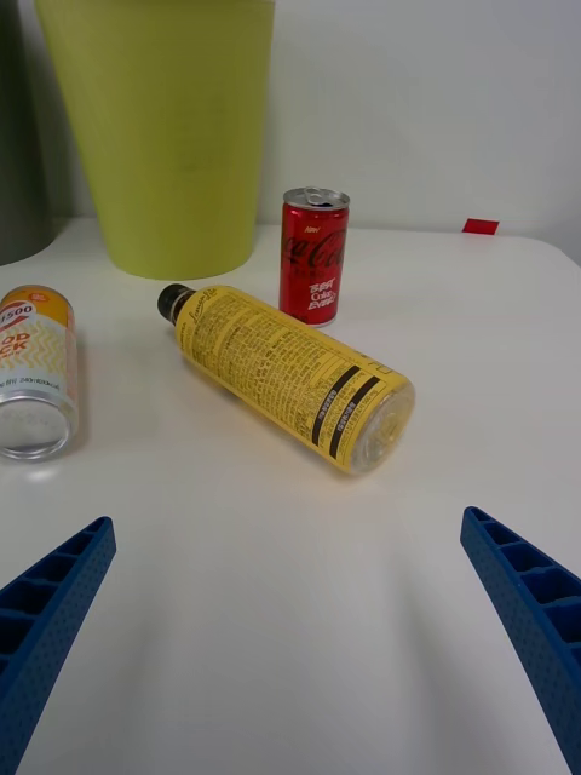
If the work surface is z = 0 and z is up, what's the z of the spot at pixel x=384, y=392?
6.3 cm

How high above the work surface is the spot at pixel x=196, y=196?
8.2 cm

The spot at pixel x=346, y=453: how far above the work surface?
3.3 cm

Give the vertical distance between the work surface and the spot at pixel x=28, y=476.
0.0 cm

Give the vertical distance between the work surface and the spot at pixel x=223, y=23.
20.8 cm

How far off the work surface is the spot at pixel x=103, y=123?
13.8 cm

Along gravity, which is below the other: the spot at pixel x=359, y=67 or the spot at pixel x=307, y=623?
the spot at pixel x=307, y=623

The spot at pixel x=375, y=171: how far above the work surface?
6.8 cm

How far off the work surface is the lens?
21.5 cm

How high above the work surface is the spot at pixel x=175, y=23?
20.7 cm

